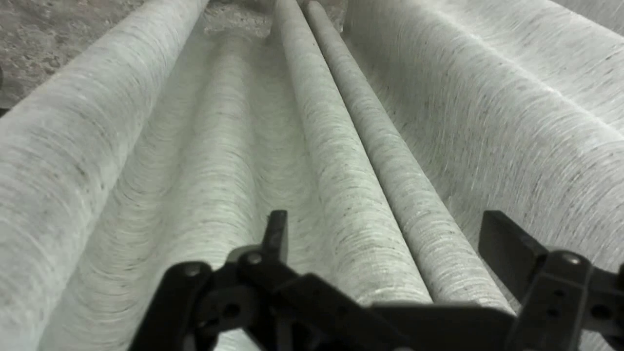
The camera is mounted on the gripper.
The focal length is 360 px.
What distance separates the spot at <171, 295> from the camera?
0.097 m

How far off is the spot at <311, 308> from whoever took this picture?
0.086 m

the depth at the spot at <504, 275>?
0.138 m

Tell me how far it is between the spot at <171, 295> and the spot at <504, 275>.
0.120 m

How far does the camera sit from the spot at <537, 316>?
0.082 m

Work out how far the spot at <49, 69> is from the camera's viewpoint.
1.191 m

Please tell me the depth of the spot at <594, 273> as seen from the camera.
0.112 m

